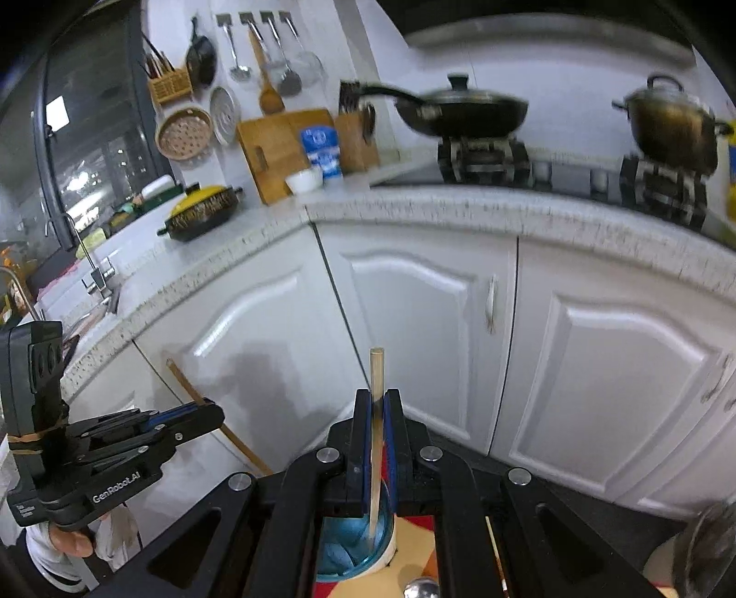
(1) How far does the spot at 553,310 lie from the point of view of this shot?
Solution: 364 millimetres
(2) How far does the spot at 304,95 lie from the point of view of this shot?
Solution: 736 millimetres
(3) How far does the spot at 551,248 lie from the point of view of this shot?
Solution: 313 millimetres
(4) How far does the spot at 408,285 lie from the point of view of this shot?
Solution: 548 millimetres
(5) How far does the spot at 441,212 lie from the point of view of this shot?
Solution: 375 millimetres
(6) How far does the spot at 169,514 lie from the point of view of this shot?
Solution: 469 millimetres
